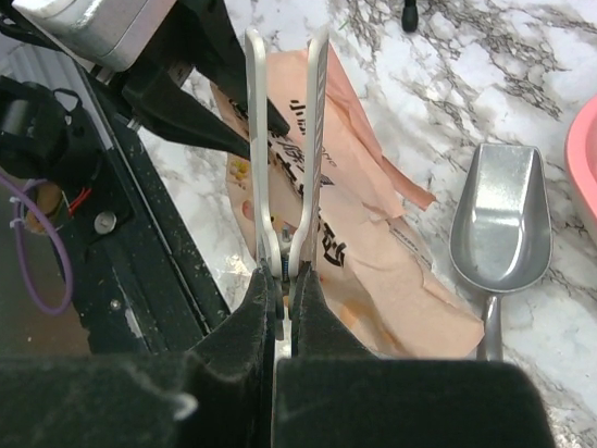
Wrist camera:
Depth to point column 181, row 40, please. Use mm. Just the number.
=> 238
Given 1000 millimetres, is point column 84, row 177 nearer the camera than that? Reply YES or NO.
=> YES
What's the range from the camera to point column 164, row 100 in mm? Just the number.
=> 222
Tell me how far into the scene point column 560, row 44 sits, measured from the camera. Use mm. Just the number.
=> 428
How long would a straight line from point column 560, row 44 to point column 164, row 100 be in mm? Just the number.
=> 415
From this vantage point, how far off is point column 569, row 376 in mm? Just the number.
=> 342
